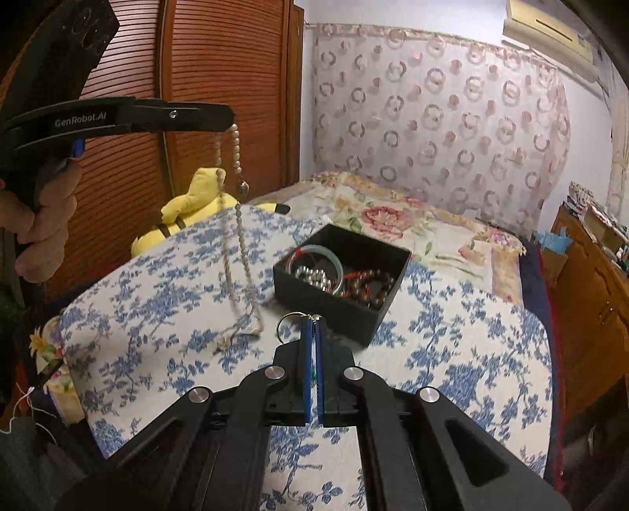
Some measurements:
* **the spot at (337,303) camera depth:** 23.9 cm.
* **the spot at (432,262) observed depth:** 85.3 cm.
* **the spot at (214,126) to the spot at (259,379) depth separation:** 4.4 cm.
